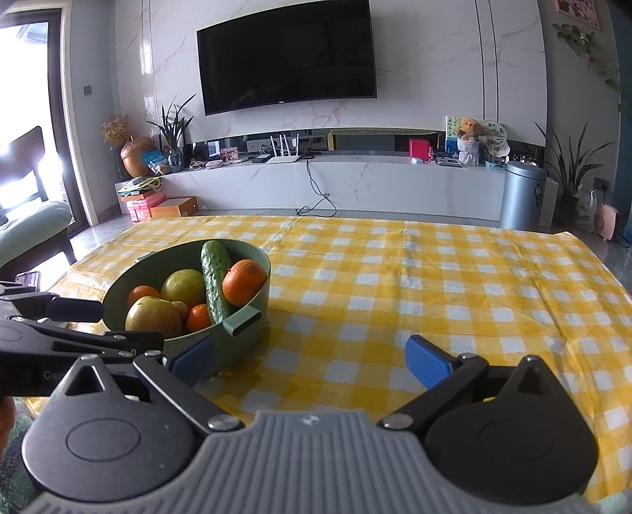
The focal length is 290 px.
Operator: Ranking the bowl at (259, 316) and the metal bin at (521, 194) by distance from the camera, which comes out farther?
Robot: metal bin
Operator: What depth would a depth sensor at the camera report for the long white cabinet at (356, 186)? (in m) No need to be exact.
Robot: 1.7
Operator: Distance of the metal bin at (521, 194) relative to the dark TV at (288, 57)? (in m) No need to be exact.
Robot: 1.6
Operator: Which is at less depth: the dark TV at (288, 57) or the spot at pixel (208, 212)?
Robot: dark TV at (288, 57)
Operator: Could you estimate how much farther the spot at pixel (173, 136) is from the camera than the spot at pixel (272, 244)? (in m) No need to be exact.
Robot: 1.5
